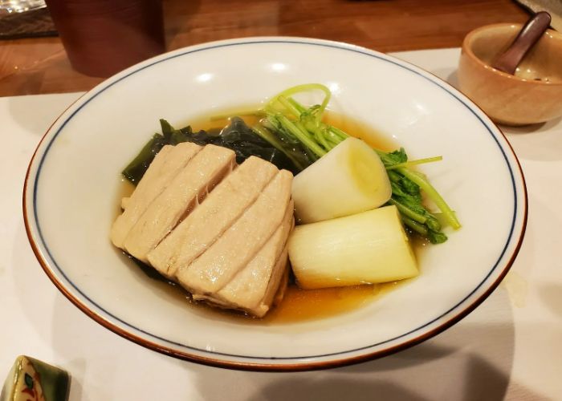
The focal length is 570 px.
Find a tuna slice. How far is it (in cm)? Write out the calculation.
Position in the image: (212, 216)
Endpoints: (156, 269), (270, 163)
Size in the image = √((270 − 156)² + (269 − 163)²) = 156 px
Physical size ≈ 6.3 cm
Depth = focal length × physical size / size in the image = 570 × 6.3 / 156 = 23.0 cm
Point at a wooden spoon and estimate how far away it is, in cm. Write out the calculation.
Position in the image: (523, 42)
Endpoints: (500, 70), (547, 13)
Size in the image = √((547 − 500)² + (70 − 13)²) = 74 px
Physical size ≈ 4.2 cm
Depth = focal length × physical size / size in the image = 570 × 4.2 / 74 = 32.4 cm
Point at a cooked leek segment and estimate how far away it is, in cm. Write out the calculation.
Position in the image: (352, 251)
Endpoints: (290, 257), (409, 245)
Size in the image = √((409 − 290)² + (257 − 245)²) = 120 px
Physical size ≈ 5.1 cm
Depth = focal length × physical size / size in the image = 570 × 5.1 / 120 = 24.2 cm
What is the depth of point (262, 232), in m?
0.227
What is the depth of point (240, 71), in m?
0.312
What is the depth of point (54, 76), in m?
0.365
